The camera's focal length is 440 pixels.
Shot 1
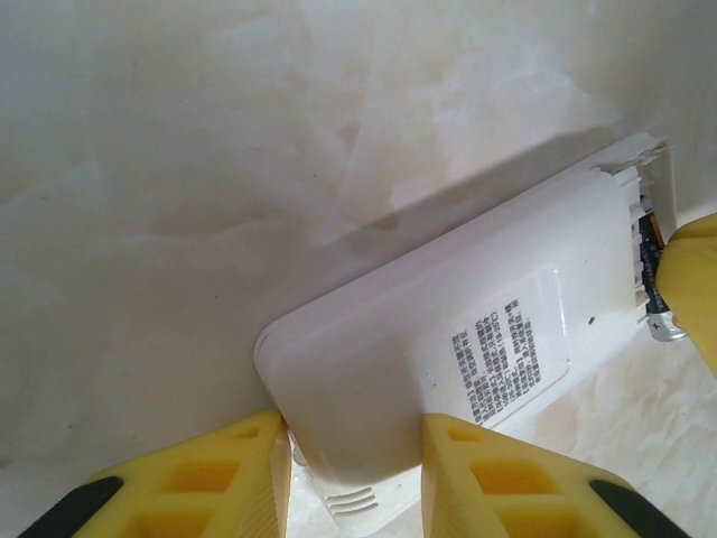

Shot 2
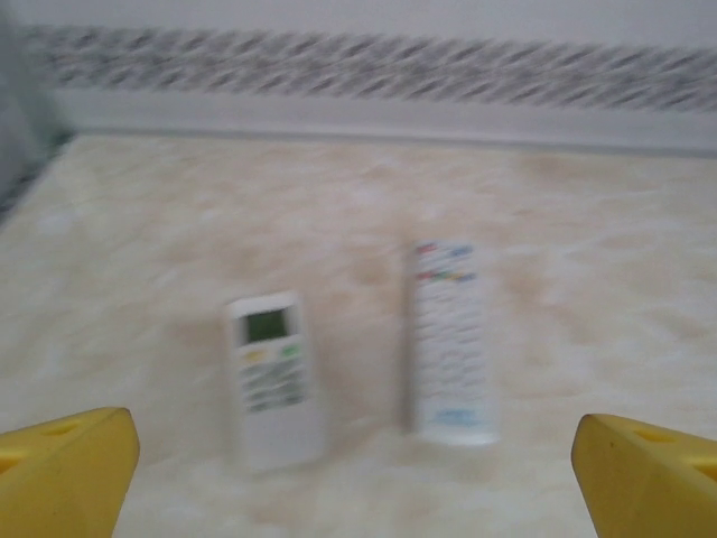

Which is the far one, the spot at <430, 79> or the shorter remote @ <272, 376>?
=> The spot at <430, 79>
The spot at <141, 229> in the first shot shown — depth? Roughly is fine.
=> 8 centimetres
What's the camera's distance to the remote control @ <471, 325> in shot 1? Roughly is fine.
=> 9 centimetres
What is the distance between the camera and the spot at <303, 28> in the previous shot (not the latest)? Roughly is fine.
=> 8 centimetres
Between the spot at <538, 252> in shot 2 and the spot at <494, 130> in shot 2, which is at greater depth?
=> The spot at <494, 130> in shot 2
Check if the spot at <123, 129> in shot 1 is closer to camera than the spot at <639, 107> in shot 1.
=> Yes
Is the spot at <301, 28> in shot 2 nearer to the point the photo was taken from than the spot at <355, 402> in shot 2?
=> No
